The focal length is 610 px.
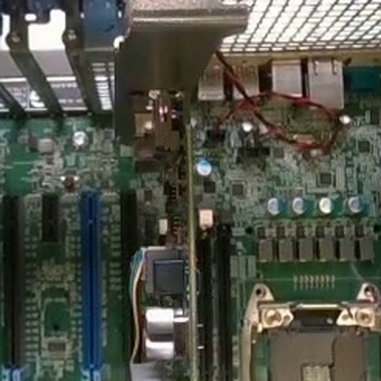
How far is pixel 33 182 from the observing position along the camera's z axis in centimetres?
32.0

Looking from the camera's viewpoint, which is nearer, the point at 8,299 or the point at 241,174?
the point at 8,299

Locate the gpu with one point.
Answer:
(158,323)

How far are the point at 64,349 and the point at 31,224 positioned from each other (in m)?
0.069

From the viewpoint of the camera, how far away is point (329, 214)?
13.04 inches

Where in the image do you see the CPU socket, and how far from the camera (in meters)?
(318,372), 0.323 meters

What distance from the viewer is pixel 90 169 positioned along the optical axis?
1.062ft

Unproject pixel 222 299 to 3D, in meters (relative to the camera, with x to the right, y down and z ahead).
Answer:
(0.016, 0.057, 0.321)

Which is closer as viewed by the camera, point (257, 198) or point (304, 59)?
point (304, 59)

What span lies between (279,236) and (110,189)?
0.092 metres

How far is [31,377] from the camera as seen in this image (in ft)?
1.018

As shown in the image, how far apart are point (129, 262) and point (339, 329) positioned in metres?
0.114

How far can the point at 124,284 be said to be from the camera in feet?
1.040

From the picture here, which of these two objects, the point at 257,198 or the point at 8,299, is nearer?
the point at 8,299

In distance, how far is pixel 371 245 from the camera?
0.326 m

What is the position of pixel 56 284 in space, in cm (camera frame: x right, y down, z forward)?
(-7.1, 5.0, 31.7)

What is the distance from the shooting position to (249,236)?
32.8 cm

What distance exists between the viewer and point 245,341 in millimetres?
321

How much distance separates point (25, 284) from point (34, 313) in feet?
0.054
